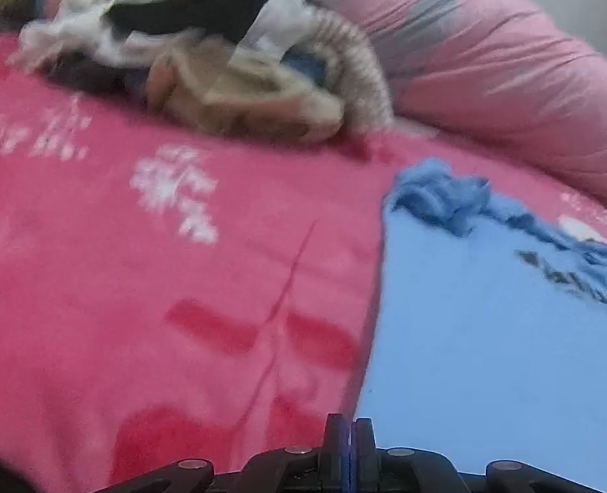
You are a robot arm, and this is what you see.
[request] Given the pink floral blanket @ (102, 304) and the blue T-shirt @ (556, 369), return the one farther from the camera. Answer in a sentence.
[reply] For the pink floral blanket @ (102, 304) versus the blue T-shirt @ (556, 369), the deeper object is the blue T-shirt.
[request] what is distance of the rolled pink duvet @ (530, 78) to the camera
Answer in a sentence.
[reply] From the look of it, the rolled pink duvet @ (530, 78) is 72.9 cm from the camera.
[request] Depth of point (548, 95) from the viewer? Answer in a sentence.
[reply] Point (548, 95) has a depth from the camera of 74.0 cm.
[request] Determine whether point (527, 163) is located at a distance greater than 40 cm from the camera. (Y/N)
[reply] Y
